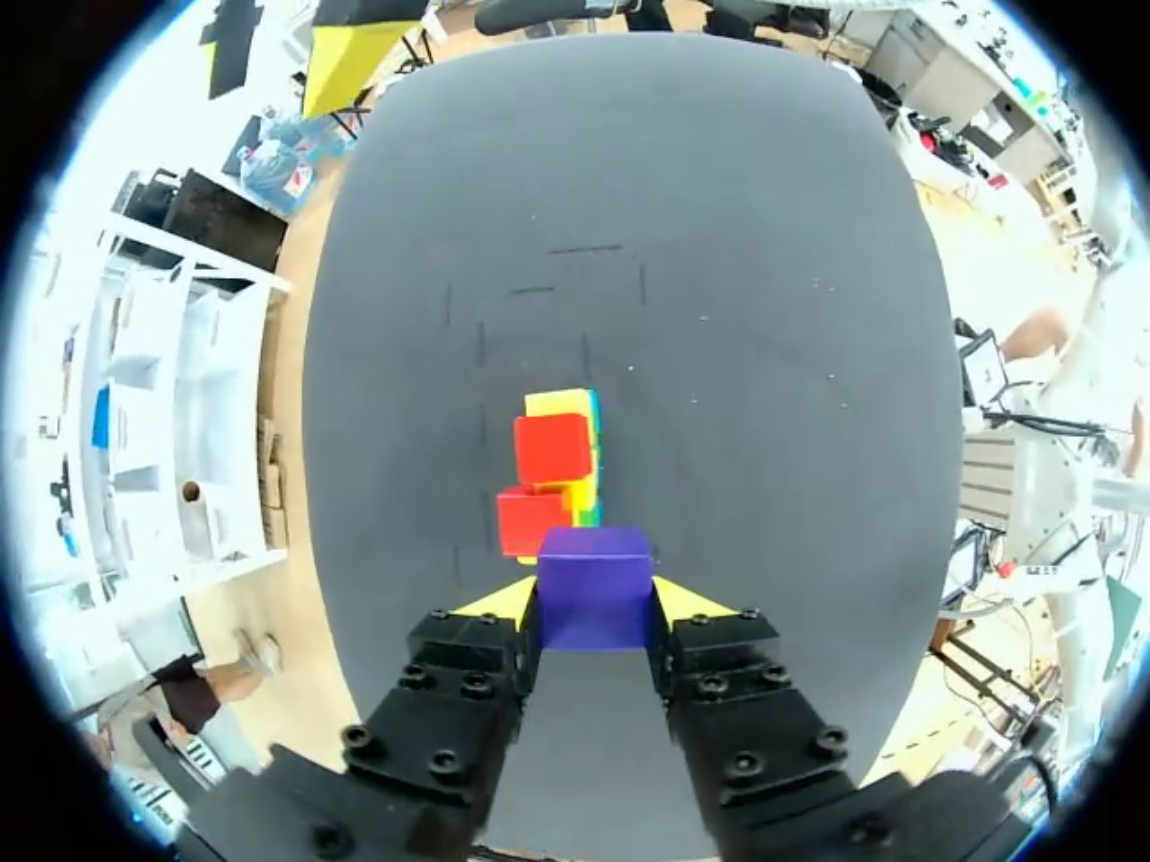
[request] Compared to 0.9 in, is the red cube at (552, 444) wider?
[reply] Yes.
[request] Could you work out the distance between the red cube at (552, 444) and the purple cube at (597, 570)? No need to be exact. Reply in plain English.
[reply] 3 in or so.
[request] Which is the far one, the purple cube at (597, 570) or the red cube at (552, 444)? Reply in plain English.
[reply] That's the red cube.
